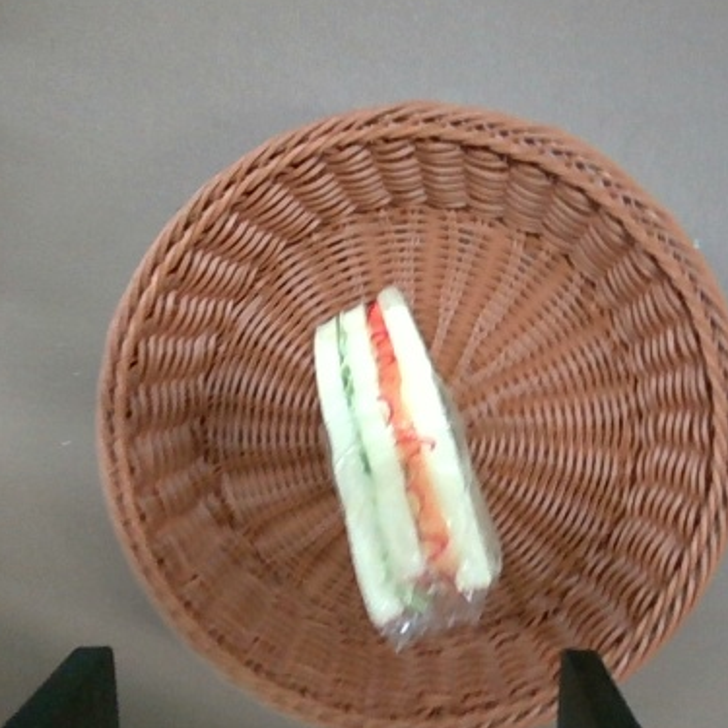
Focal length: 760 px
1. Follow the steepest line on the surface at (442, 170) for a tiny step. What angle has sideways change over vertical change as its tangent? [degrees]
30
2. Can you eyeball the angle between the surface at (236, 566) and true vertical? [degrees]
35
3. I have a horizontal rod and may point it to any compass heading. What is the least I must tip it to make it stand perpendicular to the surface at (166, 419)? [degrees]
29
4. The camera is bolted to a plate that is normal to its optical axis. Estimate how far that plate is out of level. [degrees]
8
